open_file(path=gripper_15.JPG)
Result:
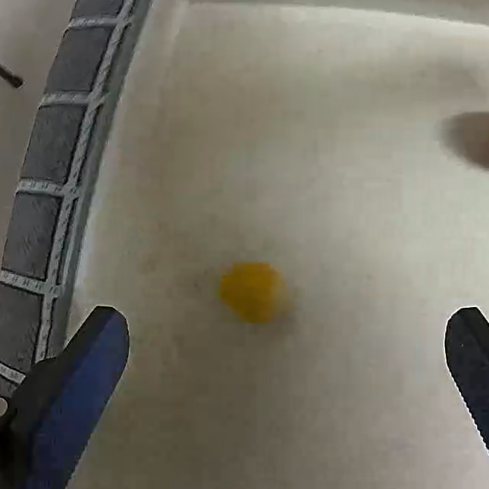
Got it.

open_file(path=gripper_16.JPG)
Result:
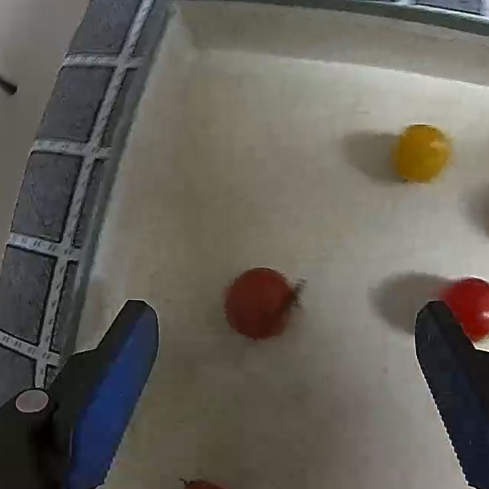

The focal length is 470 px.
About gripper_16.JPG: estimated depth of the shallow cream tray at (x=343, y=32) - 16.5 centimeters.
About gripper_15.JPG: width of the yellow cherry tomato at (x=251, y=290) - 2.1 centimeters.
